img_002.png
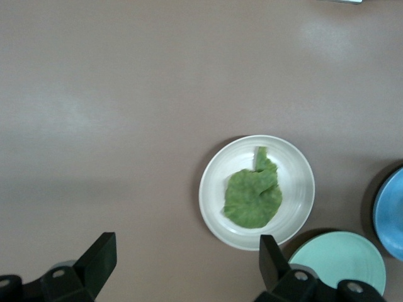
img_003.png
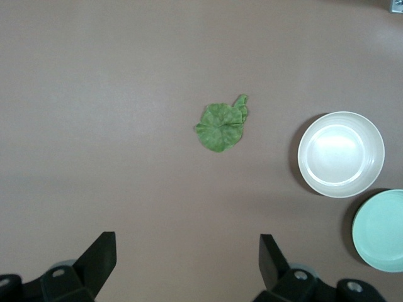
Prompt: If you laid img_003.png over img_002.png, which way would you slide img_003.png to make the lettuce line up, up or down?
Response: down

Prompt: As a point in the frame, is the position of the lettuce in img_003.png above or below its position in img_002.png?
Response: above

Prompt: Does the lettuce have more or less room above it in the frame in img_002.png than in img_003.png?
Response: more

